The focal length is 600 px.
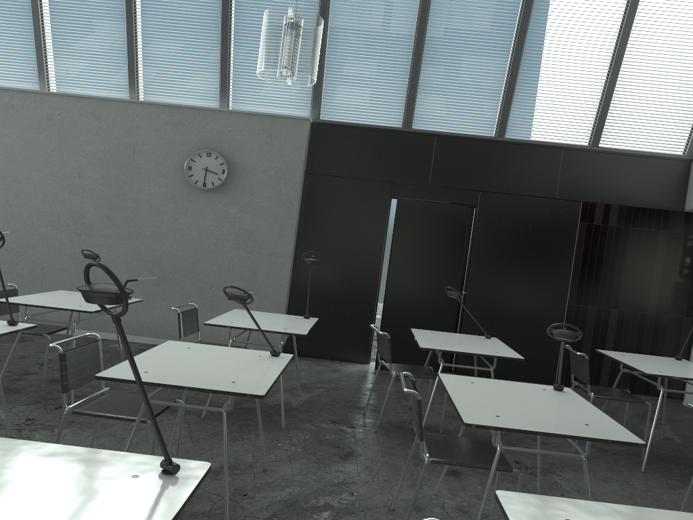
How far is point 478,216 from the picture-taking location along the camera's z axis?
640 centimetres

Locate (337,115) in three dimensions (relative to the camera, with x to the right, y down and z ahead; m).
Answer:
(-0.10, -1.55, 6.46)

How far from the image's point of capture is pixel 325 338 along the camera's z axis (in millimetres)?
6507

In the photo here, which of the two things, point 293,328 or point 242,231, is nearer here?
point 293,328

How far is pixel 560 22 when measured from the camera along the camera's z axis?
19.6 feet

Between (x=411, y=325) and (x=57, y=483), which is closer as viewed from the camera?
(x=57, y=483)

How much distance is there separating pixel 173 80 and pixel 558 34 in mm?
3995

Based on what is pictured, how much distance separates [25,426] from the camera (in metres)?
3.59

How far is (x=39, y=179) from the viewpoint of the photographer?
634 centimetres

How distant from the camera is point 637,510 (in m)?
1.66

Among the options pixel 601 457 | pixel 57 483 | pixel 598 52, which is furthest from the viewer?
pixel 598 52

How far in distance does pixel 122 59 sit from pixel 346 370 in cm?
406

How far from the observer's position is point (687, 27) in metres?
5.88

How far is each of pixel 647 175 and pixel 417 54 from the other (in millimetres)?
2726

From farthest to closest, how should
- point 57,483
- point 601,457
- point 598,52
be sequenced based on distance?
point 598,52, point 601,457, point 57,483

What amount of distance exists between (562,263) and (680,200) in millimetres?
1385

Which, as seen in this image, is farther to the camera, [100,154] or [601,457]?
[100,154]

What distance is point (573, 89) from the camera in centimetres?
618

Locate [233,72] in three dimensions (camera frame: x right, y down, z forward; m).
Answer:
(-1.20, -2.00, 6.38)

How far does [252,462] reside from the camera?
3418 mm

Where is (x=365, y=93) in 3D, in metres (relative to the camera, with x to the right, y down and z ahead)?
(0.20, -1.77, 6.35)

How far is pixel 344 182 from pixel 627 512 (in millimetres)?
5103

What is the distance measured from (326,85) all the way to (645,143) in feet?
11.2
